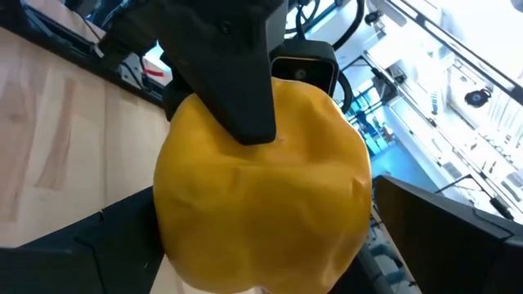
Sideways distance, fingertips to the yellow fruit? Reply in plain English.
Looks like 10 millimetres to the left.

